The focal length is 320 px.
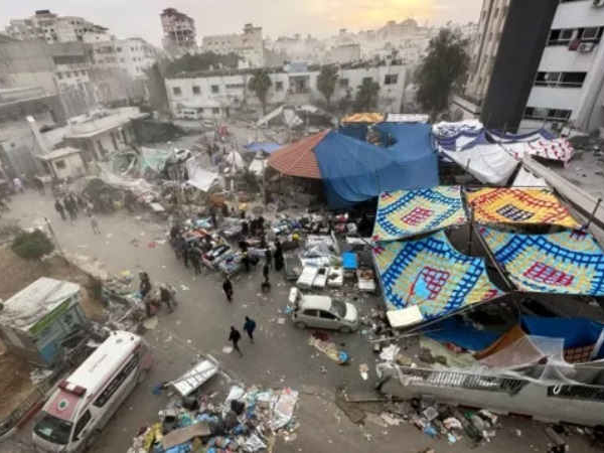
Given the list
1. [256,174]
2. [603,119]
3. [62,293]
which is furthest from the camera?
[603,119]

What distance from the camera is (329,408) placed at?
870 centimetres

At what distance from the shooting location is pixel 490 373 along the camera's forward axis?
8.30 meters

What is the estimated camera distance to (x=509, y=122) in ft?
93.0

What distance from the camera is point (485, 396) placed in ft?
27.9

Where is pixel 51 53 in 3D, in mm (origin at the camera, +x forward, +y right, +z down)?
(45388, -37214, -25620)

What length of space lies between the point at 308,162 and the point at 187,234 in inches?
302

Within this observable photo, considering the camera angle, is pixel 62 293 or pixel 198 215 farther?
pixel 198 215

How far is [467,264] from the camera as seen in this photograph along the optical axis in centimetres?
1078

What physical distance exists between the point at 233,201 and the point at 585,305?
16417 millimetres

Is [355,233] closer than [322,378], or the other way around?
[322,378]

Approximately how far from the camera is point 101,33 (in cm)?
6872

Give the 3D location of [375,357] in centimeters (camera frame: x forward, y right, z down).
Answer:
(1014, 222, 403)

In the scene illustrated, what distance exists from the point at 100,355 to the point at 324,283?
25.4 ft

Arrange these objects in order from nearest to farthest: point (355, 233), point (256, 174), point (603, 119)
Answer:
point (355, 233), point (256, 174), point (603, 119)

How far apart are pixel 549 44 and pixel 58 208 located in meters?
35.1

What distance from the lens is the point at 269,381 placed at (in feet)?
30.6

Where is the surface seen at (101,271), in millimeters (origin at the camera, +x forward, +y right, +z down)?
(13718, -8929, 1988)

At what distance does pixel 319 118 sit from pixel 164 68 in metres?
36.9

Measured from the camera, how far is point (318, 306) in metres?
10.7

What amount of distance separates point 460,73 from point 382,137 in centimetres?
1915

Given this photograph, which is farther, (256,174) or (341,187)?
(256,174)

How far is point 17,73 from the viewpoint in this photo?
43093 millimetres
